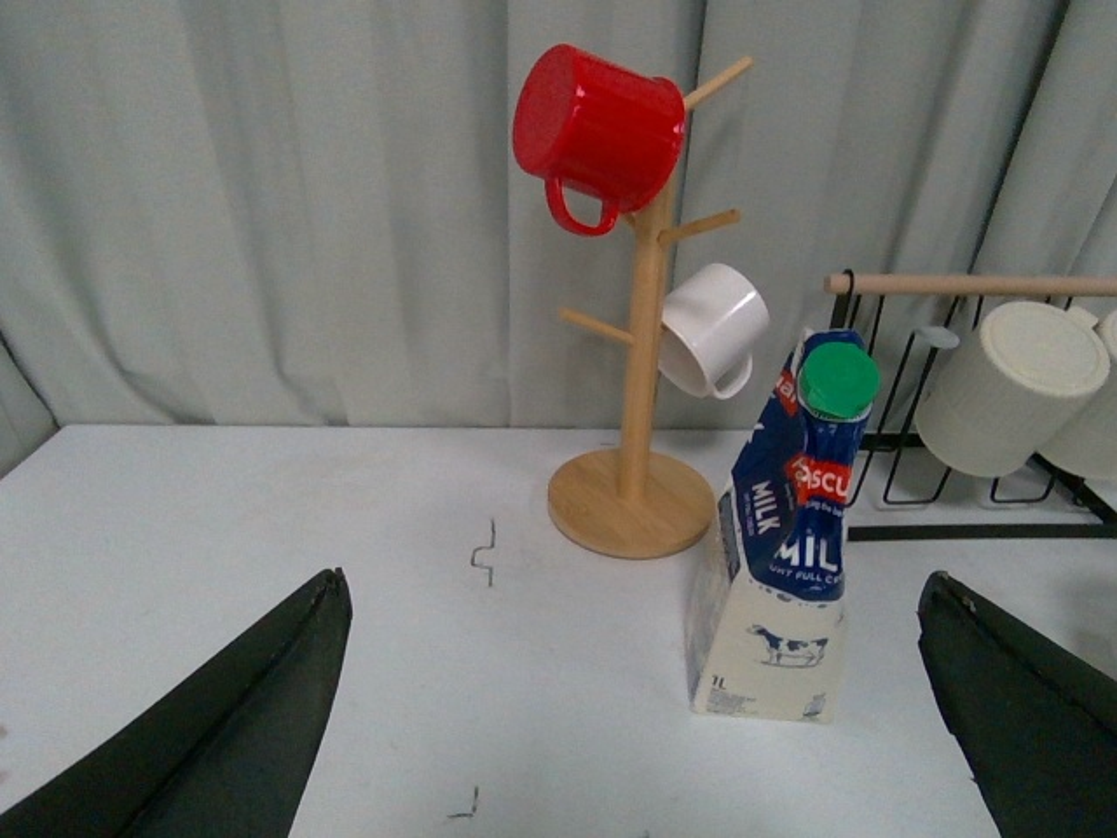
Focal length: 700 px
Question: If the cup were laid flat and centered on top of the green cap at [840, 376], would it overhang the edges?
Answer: yes

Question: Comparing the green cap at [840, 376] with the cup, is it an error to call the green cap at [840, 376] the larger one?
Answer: yes

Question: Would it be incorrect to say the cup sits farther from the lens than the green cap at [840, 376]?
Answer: no

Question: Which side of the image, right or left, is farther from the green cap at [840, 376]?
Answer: left

